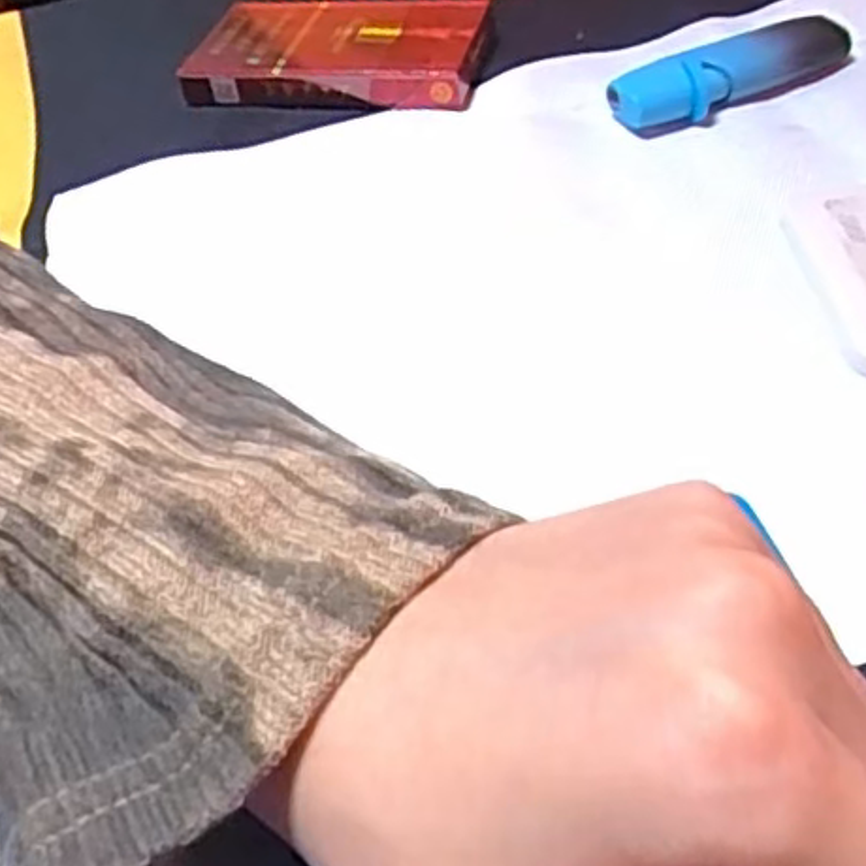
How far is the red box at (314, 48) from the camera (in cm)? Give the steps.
Edges: (188, 54), (486, 54)
Real size across the view ≈ 10.5 cm
Apparent size = 486 - 188 = 298 px
Focal length ≈ 1100 px
Distance = focal length * real size / apparent size = 1100 * 10.5 / 298 = 38.8 cm
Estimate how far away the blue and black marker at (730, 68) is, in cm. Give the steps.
Edges: (613, 115), (850, 35)
Real size across the view ≈ 8.0 cm
Apparent size = sqrt((850 - 613)^2 + (115 - 35)^2) = 250 px
Distance = focal length * real size / apparent size = 1100 * 8.0 / 250 = 35.2 cm
